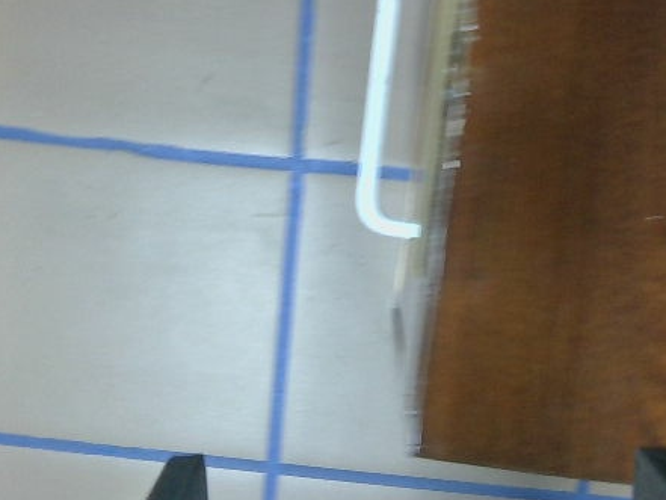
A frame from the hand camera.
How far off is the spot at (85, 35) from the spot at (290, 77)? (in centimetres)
15 cm.

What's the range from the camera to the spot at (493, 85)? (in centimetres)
29 cm.

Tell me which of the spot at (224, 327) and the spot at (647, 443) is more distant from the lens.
The spot at (224, 327).

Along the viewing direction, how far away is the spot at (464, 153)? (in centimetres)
29 cm.

